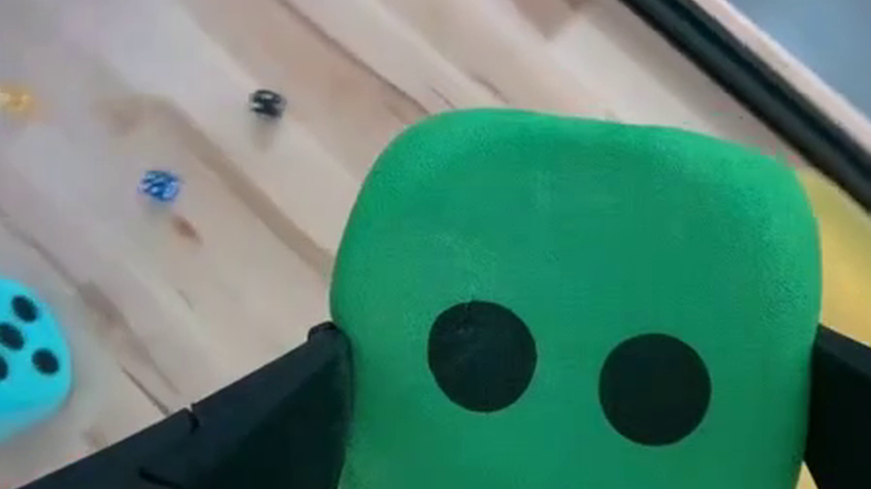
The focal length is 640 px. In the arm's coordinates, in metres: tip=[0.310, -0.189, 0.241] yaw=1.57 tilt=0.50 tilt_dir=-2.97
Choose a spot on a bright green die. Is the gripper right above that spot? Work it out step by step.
Bright green die: at (577, 276)
Spot straight below the gripper: (586, 362)
Offset right in the image ≈ -0.001 m
Offset up in the image ≈ 0.013 m
Image right, in the arm's axes = (cos(yaw), sin(yaw)) = (cos(1.57), sin(1.57)) = (0.001, 1.000)
Image up, in the arm's axes = (-sin(yaw), cos(yaw)) = (-1.000, 0.001)
Move = offset right × image right + offset up × image up = -0.001 × (0.001, 1.000) + 0.013 × (-1.000, 0.001) = (-0.013, -0.001) m
Target = tip + move = (0.310, -0.189) + (-0.013, -0.001) = (0.297, -0.190) m
Length of the move = √((-0.013)² + (-0.001)²) = 0.013 m
Lined up (within 0.02 m)? 0.013 < 0.02, so yes
